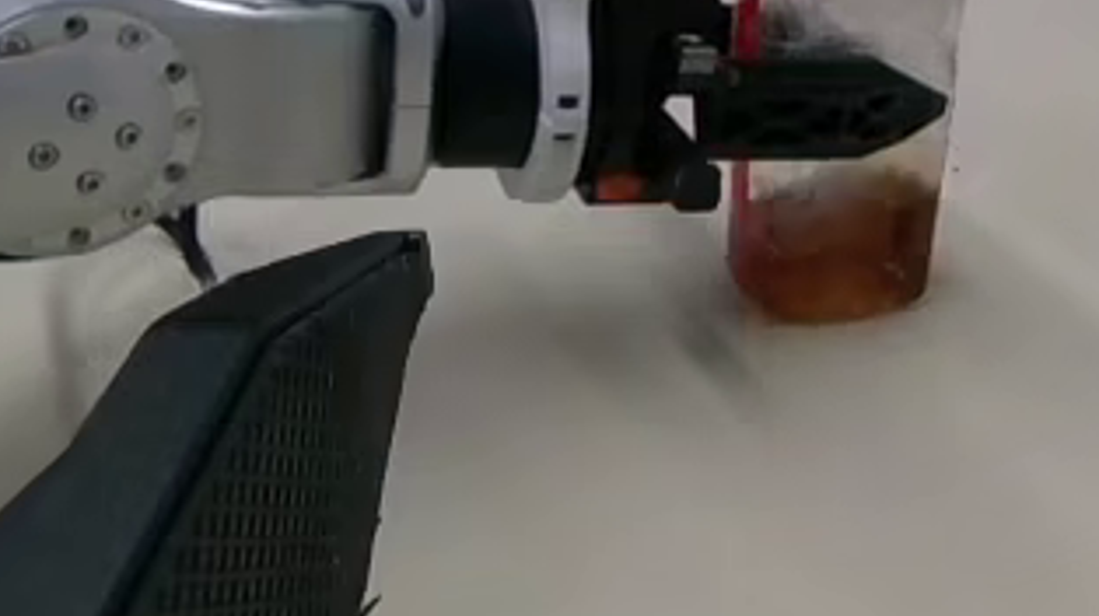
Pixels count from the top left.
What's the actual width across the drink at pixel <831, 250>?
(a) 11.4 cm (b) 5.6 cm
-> (b)
